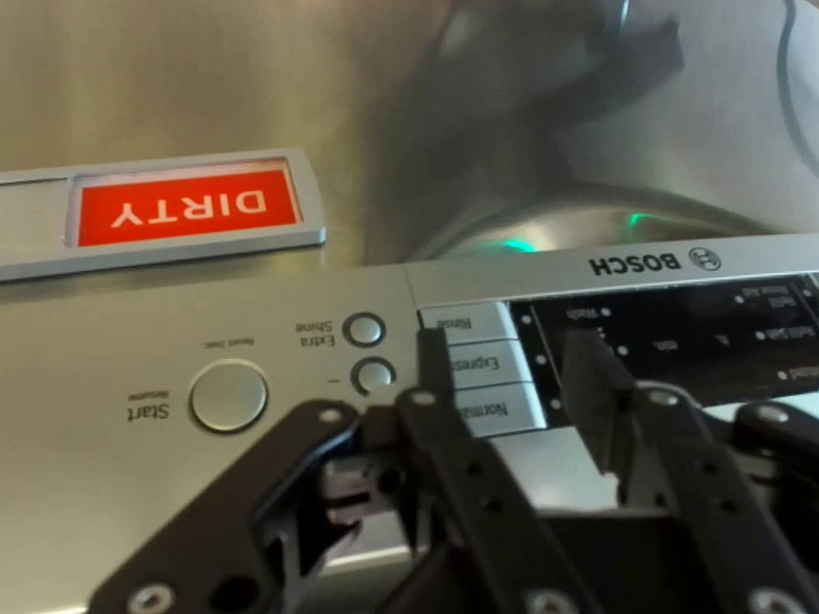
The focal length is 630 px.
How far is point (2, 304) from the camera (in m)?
0.19
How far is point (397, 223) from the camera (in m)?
0.24
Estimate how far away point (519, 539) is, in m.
0.08
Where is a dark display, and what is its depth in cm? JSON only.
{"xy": [740, 339], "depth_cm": 20.7}
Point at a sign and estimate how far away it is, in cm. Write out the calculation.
Pixel: (240, 199)
Opposite edges: (78, 216), (292, 192)
Apparent size = sqrt((292 - 78)^2 + (216 - 192)^2) = 215 px
Physical size: about 7.4 cm
Distance = focal length * physical size / apparent size = 630 * 7.4 / 215 = 21.7 cm
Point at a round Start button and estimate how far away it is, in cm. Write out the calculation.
Pixel: (229, 395)
Opposite edges: (190, 397), (266, 397)
Apparent size = 266 - 190 = 76 px
Physical size: about 2.0 cm
Distance = focal length * physical size / apparent size = 630 * 2.0 / 76 = 16.6 cm
